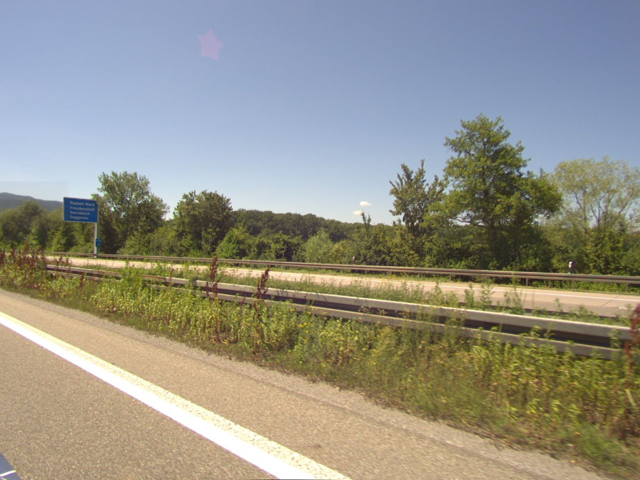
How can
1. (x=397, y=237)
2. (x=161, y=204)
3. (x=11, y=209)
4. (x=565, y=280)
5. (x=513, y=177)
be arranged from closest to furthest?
(x=565, y=280) < (x=513, y=177) < (x=397, y=237) < (x=11, y=209) < (x=161, y=204)

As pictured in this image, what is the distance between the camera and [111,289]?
9482 mm

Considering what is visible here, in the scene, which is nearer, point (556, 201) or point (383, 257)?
point (556, 201)

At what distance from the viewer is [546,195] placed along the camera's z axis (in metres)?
23.9

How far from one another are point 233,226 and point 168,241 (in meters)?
12.1

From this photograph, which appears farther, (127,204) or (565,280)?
(127,204)

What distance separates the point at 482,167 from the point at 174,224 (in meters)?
36.9

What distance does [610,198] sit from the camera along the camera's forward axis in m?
24.6

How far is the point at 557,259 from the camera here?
883 inches

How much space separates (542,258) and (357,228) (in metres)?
12.8

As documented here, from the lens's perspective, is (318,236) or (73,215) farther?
(73,215)

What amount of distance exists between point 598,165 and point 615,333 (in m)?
28.0

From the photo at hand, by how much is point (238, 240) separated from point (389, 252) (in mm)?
18568

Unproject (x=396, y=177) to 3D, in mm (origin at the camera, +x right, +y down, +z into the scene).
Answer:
(6030, -4849, 32191)

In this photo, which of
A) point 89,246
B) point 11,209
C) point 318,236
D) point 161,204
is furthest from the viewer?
point 89,246

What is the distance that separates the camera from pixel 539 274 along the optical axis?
20612mm

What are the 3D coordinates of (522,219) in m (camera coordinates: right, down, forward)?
(11.82, -1.16, 24.32)

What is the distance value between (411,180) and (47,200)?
51.6 m

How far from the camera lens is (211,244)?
146 feet

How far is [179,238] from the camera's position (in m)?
48.6

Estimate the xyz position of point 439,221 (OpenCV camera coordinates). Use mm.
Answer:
(7464, -1121, 25617)

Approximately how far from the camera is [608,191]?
27033mm

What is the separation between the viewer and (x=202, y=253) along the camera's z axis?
45.0 m
